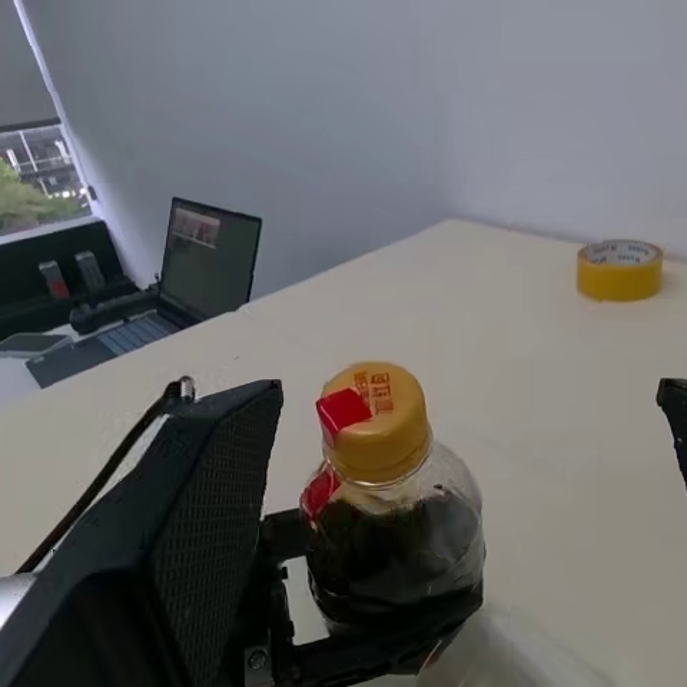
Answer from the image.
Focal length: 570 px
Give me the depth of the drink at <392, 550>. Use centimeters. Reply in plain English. Relative to the camera, the drink at <392, 550> sits at a depth of 17.5 centimeters.
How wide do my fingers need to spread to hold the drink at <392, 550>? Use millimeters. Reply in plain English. The true width of the drink at <392, 550> is 62 millimeters.
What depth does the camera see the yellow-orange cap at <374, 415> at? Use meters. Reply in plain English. From the viewpoint of this photo, the yellow-orange cap at <374, 415> is 0.154 meters away.
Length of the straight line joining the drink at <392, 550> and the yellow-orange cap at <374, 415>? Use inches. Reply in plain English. In the real scene, the drink at <392, 550> and the yellow-orange cap at <374, 415> are separated by 2.0 inches, point to point.
